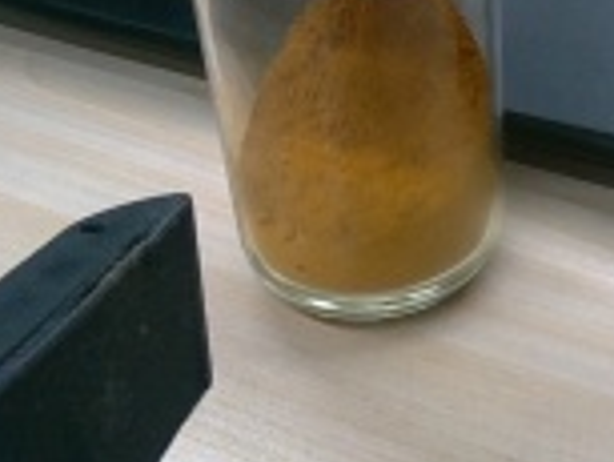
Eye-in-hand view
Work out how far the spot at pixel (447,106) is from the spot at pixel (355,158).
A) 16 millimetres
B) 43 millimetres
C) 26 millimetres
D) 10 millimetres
C
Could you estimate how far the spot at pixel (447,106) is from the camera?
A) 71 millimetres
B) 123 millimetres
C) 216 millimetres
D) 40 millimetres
C
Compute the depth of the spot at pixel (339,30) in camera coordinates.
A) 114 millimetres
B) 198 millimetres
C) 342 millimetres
B
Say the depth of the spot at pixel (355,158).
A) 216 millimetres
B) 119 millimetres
A
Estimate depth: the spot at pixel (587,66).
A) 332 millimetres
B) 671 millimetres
A
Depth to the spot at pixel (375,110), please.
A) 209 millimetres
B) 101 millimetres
A
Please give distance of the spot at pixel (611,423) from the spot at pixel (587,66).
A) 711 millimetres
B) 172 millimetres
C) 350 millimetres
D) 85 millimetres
B
